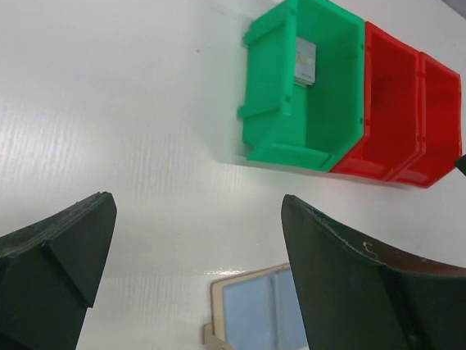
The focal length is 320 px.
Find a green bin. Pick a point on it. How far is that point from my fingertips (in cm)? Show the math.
Where the fingertips would meet: pixel (197, 197), depth ≈ 15.0 cm
Green bin: pixel (297, 126), depth ≈ 41.0 cm
Ahead = object depth - fingertip depth = 41.0 - 15.0 = 26.0 cm
Right of the fingertips ≈ 12.0 cm
Down from the fingertips ≈ -6.3 cm
Total distance = √(ahead² + right² + down²) = √(26.0² + 12.0² + (-6.3)²) = 29.3 cm
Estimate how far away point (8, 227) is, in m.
0.250
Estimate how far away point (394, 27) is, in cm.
54.6
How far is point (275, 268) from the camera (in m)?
0.381
